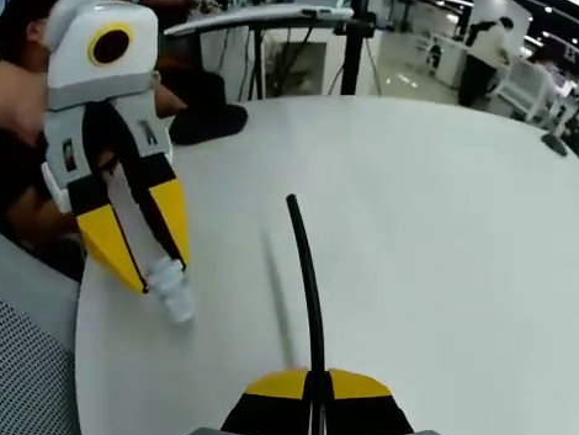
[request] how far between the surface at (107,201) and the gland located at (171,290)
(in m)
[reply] 0.057 m
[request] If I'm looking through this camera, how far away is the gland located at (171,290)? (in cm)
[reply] 11.5 cm
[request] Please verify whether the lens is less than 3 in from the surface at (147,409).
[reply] Nope
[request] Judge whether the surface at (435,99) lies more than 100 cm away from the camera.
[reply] Yep
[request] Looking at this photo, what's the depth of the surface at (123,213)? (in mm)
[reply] 216 mm
